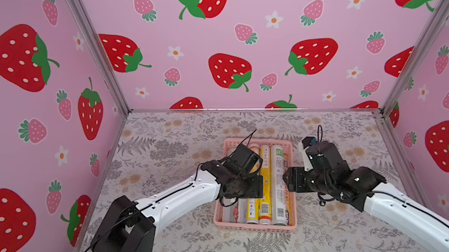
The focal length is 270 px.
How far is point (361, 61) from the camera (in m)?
1.088
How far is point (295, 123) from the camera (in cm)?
120.2
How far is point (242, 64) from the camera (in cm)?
109.4
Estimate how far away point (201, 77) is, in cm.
114.6
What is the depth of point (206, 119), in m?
1.208
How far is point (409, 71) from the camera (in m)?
1.082
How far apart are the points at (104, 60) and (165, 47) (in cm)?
23.8
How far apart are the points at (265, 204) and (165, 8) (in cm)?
74.1
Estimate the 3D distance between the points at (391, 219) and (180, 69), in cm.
91.3
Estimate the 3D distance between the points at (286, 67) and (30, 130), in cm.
87.0
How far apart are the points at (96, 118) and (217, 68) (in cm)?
50.7
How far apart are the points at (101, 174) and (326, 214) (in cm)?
85.6
